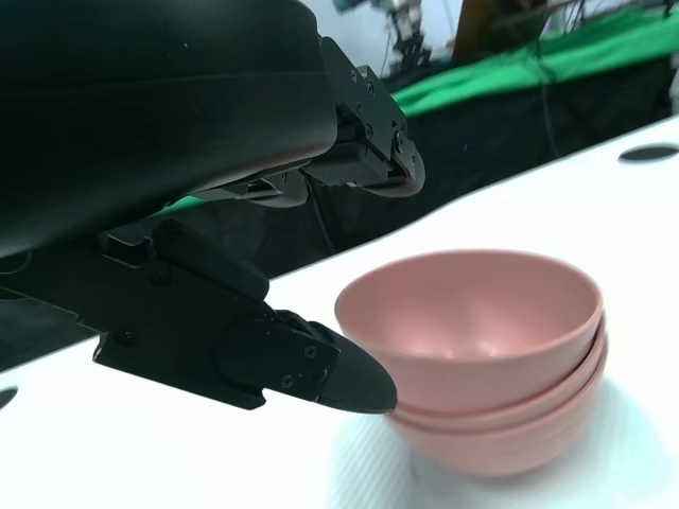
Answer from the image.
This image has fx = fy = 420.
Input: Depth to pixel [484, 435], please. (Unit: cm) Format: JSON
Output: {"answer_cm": 15.7}
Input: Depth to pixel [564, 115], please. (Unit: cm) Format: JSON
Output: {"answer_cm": 77.8}
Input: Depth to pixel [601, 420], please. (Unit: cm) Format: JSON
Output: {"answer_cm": 21.0}
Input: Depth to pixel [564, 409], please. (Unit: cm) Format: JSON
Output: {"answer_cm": 15.9}
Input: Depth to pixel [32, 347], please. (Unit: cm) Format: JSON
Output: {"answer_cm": 72.8}
